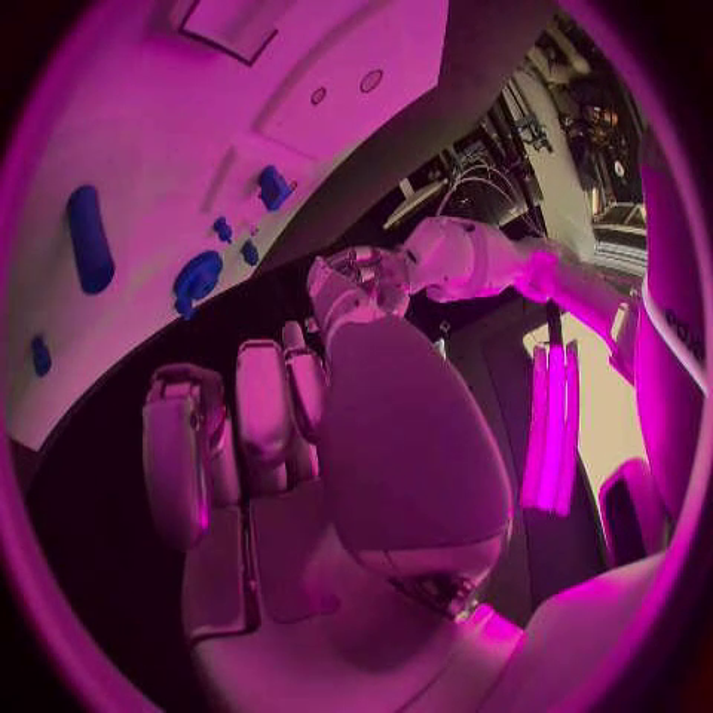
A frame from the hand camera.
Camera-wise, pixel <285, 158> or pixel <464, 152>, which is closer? pixel <285, 158>
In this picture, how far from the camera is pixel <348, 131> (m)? 0.156
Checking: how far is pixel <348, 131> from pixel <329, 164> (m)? 0.048
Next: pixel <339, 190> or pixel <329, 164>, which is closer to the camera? pixel <329, 164>
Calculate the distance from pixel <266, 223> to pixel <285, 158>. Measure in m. 0.109
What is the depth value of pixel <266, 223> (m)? 0.232
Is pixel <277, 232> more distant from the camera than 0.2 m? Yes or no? yes
